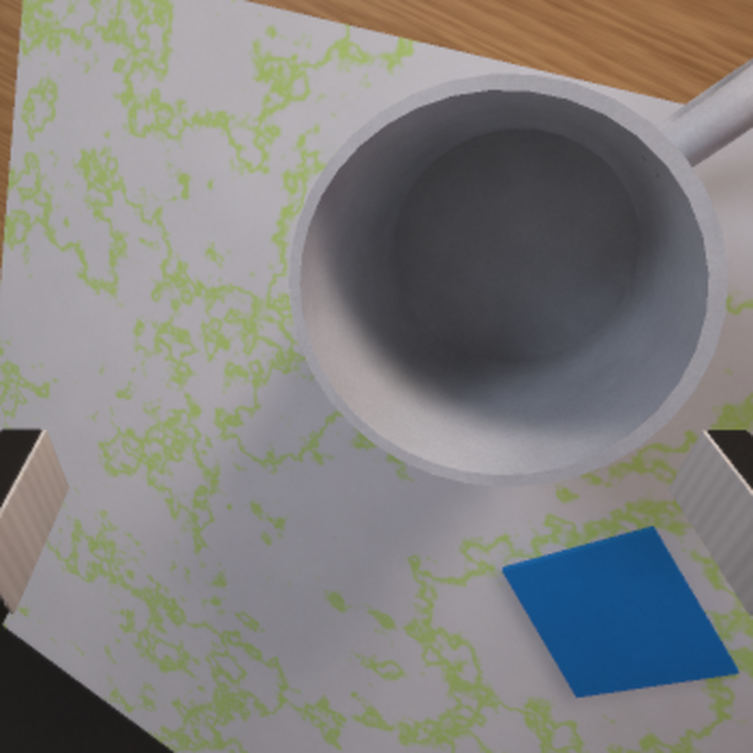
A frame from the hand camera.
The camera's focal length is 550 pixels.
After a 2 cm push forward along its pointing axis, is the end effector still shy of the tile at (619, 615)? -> yes
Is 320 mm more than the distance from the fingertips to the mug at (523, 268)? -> yes
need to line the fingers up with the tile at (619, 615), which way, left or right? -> right
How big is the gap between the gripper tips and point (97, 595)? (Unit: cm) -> 32.6 cm
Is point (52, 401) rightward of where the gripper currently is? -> no
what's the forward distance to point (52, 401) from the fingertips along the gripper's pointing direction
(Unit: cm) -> 17.2 cm
